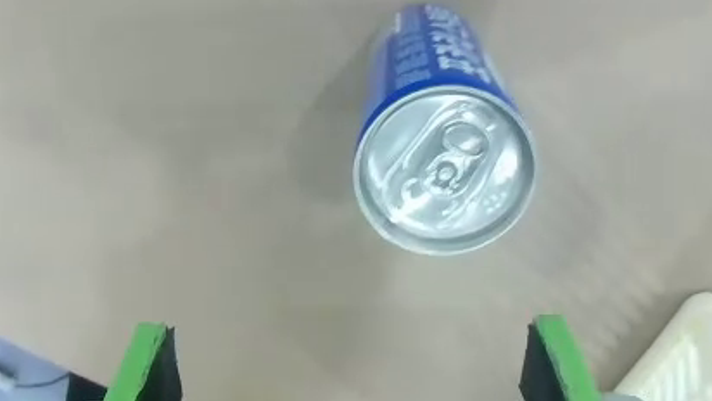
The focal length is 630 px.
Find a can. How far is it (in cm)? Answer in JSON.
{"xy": [446, 156], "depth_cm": 17.3}
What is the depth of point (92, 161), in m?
0.334
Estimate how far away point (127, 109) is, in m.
0.319
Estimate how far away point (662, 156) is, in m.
0.294
